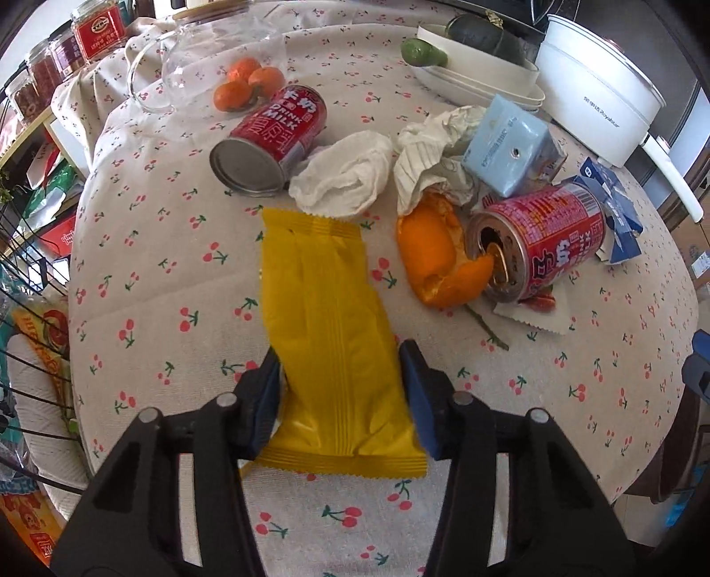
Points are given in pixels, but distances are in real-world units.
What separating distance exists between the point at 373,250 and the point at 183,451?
0.431ft

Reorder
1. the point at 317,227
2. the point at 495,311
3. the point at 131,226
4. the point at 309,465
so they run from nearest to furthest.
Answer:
the point at 309,465
the point at 317,227
the point at 495,311
the point at 131,226

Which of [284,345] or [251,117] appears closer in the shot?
[284,345]

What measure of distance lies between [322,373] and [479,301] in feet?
0.325

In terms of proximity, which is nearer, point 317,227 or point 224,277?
point 317,227

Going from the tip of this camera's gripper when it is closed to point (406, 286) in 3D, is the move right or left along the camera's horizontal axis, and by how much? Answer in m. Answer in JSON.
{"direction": "right", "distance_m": 0.034}

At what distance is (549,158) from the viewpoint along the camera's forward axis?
4.12 inches

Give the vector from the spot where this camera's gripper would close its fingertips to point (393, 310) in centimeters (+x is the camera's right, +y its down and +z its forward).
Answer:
(2.6, -1.9, 0.5)

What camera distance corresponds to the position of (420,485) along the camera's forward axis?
0.096 metres

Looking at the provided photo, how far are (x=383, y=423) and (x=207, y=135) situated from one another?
25.8cm

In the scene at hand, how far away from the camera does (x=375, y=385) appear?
92 millimetres

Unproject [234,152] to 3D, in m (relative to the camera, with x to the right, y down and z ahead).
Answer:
(-0.061, -0.072, 0.134)

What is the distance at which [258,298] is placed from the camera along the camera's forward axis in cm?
13.6

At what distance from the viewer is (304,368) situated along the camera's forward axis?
0.089 metres

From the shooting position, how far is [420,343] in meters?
0.128

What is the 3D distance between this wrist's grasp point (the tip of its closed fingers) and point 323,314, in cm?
4.3

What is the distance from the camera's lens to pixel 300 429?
0.289 ft

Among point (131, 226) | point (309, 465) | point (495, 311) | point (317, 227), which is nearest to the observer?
point (309, 465)

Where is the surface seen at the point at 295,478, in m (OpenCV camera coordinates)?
(-0.021, 0.089, 0.097)

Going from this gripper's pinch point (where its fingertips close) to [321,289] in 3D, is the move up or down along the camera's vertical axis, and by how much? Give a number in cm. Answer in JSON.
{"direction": "up", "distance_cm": 3.1}

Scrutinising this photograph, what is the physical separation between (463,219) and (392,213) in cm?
4.6

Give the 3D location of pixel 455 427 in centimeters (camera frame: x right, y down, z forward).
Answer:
(3.4, 4.5, 6.9)

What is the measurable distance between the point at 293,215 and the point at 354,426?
0.086 m

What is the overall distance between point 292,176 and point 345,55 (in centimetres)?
29.2

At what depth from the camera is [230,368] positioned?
0.119 meters

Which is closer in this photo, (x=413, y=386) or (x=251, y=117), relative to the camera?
(x=413, y=386)

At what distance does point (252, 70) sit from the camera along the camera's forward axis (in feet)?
0.749
